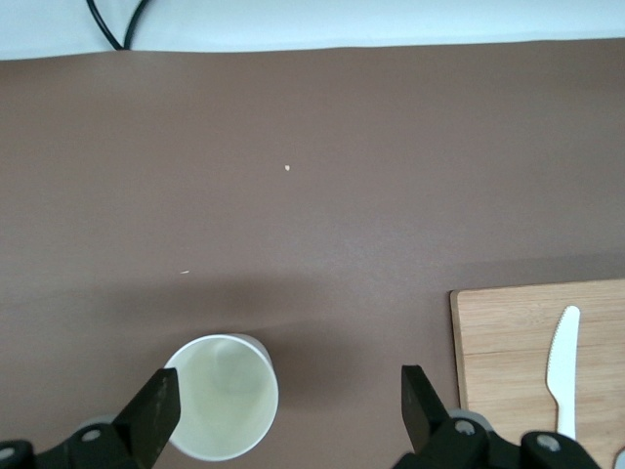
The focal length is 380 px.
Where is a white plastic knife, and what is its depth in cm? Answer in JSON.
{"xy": [564, 367], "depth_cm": 31.1}
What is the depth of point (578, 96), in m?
0.360
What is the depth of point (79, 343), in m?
0.313
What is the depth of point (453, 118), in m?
0.352
